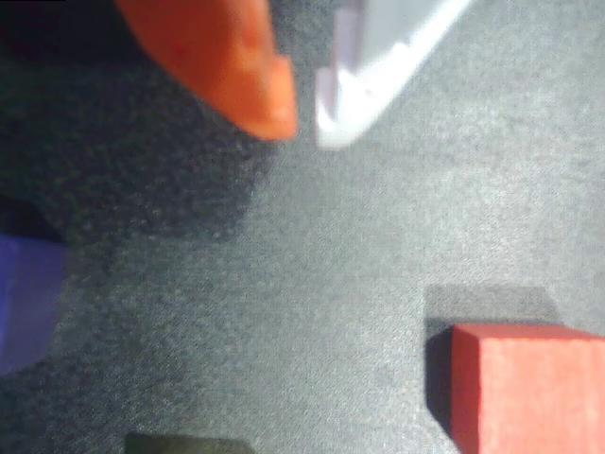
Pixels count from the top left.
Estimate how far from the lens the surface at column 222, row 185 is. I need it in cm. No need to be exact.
14 cm
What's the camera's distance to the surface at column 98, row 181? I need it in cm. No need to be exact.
14 cm
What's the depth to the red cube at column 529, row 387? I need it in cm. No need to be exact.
12 cm
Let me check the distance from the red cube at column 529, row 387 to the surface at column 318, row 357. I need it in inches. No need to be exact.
2 in
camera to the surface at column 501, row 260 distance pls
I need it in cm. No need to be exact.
14 cm
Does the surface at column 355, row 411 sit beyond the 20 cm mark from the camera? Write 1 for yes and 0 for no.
0
